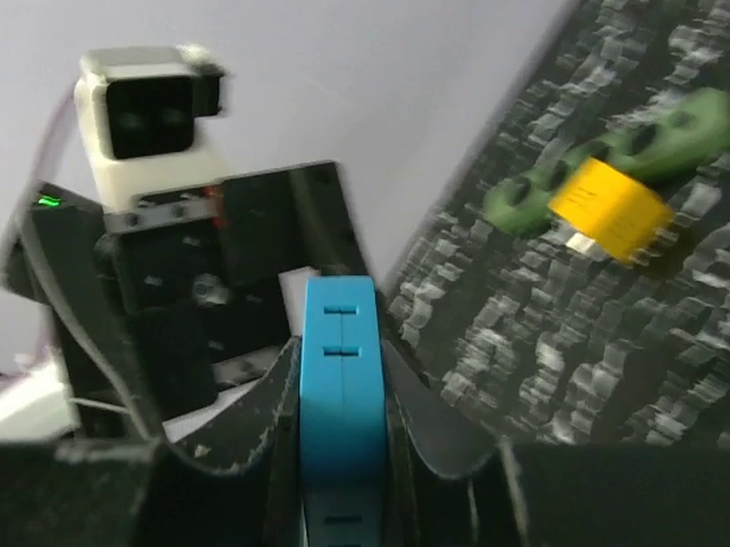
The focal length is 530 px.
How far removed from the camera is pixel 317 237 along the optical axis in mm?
240

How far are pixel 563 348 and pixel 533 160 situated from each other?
0.245m

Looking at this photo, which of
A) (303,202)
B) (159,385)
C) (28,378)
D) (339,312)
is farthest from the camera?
(28,378)

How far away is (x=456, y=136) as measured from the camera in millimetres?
792

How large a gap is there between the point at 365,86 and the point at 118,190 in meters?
0.558

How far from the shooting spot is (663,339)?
1.385 feet

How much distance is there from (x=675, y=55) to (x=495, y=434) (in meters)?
0.410

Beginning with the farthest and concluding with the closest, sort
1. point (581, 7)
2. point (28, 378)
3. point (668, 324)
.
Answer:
point (581, 7), point (668, 324), point (28, 378)

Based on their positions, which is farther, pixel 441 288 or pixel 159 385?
pixel 441 288

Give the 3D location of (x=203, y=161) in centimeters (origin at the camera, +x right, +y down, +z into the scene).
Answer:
(-7.7, -5.3, 24.8)

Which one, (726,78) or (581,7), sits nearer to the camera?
(726,78)

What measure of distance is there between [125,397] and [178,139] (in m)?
0.124

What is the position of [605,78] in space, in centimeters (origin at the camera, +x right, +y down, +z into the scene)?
(26.3, -21.4, 58.4)

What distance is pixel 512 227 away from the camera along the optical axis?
0.606m

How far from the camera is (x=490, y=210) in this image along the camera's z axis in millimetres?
612

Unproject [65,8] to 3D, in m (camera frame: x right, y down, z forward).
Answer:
(-0.338, -0.299, 0.581)

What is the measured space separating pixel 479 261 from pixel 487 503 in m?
0.605

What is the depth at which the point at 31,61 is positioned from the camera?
591 millimetres

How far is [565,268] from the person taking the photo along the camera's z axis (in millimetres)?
528

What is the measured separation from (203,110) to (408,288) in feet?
1.717

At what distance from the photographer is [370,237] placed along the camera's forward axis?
0.837 meters

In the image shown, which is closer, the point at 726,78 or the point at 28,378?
the point at 28,378

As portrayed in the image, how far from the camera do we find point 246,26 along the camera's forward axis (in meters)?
0.652
